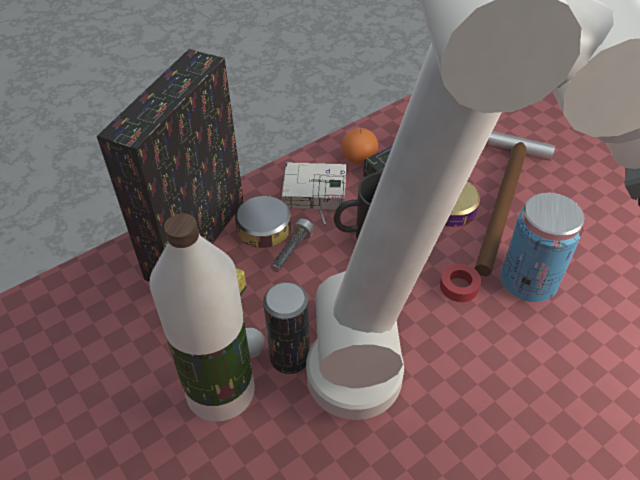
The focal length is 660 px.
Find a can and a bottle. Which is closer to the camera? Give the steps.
Can: pixel (263, 221), depth ~ 99.4 cm
Bottle: pixel (203, 321), depth ~ 65.7 cm
Comparison: 65.7 < 99.4
Answer: bottle
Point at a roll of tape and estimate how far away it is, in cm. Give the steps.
Position in the image: (459, 291)
Opposite edges: (440, 283), (480, 283)
Apparent size = 480 - 440 = 40 px
True size ~ 5.7 cm
Depth = focal length * true size / apparent size = 660 * 5.7 / 40 = 94.0 cm
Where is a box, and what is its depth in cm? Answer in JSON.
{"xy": [175, 155], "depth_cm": 83.0}
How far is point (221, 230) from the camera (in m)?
1.024
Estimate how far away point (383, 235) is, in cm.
61.3
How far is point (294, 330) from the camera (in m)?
0.783
